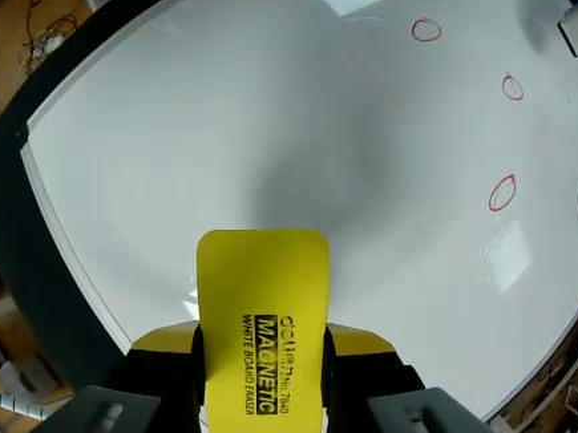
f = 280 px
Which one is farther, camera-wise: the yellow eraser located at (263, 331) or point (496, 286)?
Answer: Point (496, 286)
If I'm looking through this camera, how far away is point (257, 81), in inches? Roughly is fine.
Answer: 7 inches
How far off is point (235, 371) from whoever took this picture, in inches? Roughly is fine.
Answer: 3 inches
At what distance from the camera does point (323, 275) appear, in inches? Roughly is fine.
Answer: 4 inches
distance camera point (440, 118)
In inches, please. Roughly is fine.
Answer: 8 inches
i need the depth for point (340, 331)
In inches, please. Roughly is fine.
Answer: 4 inches
